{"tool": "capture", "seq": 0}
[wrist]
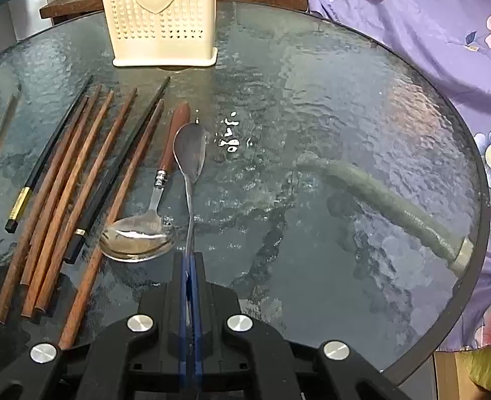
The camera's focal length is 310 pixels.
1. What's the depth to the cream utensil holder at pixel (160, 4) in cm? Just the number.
29
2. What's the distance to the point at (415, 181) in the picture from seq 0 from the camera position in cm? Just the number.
26
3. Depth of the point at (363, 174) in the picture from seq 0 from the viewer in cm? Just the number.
25
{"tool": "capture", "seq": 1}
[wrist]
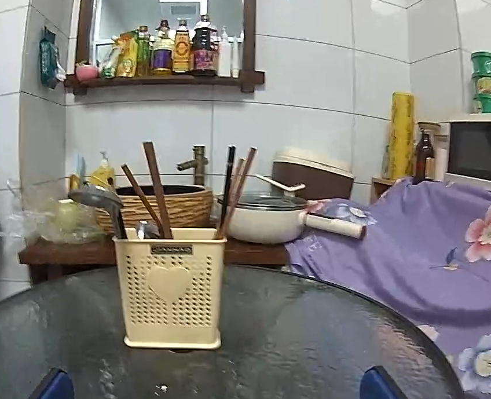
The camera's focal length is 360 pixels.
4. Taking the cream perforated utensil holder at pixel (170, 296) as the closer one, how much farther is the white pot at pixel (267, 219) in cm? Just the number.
56
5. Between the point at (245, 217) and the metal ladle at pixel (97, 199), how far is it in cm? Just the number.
64
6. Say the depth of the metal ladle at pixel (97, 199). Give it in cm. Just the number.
39
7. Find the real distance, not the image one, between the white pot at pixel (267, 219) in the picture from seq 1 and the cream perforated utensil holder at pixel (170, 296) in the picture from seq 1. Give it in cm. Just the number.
58
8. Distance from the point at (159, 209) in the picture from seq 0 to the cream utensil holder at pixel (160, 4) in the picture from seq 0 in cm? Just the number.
25
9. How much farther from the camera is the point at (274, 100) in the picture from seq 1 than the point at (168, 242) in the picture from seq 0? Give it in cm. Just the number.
126
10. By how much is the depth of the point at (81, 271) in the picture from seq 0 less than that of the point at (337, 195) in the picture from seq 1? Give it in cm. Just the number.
109
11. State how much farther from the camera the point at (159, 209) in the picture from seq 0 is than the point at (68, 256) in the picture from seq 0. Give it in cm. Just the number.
4
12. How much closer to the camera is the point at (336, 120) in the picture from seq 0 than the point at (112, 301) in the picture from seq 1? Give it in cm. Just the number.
31
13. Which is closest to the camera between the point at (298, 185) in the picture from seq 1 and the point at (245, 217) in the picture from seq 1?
point at (245, 217) in the picture from seq 1
